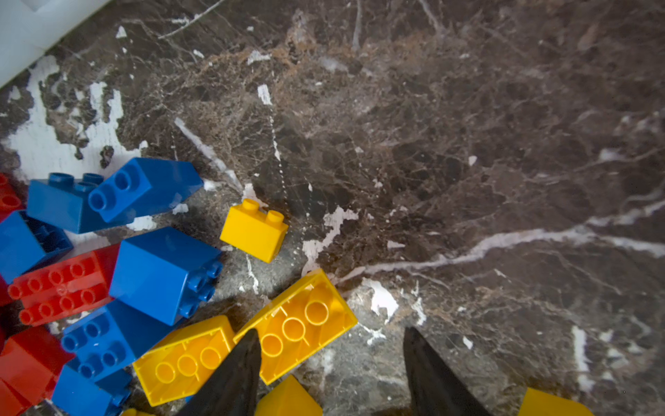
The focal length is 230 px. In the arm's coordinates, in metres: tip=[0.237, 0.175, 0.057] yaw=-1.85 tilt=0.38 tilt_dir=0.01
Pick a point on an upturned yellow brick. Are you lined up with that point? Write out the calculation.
Upturned yellow brick: at (306, 324)
Going straight down, the gripper lands at: (337, 302)
Offset right in the picture ≈ -0.018 m
Offset up in the picture ≈ -0.013 m
Picture right, in the arm's axes = (cos(yaw), sin(yaw)) = (cos(-1.85), sin(-1.85)) = (-0.276, -0.961)
Picture up, in the arm's axes = (-sin(yaw), cos(yaw)) = (0.961, -0.276)
Move = offset right * picture right + offset up * picture up = -0.018 * (-0.276, -0.961) + (-0.013) * (0.961, -0.276) = (-0.008, 0.021) m
Target = tip + move = (0.237, 0.175) + (-0.008, 0.021) = (0.229, 0.196) m
Length of the move = sqrt((-0.008)^2 + 0.021^2) = 0.022 m
Lined up (within 0.02 m)? 0.022 >= 0.02, so no
